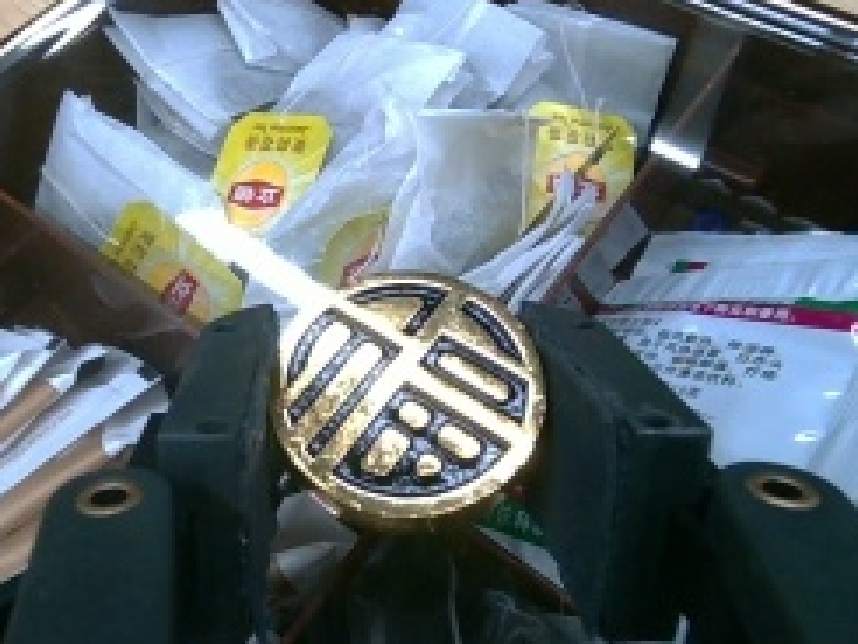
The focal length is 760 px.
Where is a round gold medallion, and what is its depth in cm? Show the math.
Pixel: (407, 421)
Edge pixels: (290, 460), (531, 339)
Apparent size = √((531 - 290)² + (460 - 339)²) = 270 px
Physical size ≈ 3.1 cm
Distance from the camera = focal length · physical size / apparent size = 760 · 3.1 / 270 = 8.7 cm
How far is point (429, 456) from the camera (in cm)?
8.3
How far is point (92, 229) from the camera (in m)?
0.165
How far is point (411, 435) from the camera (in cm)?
8.4
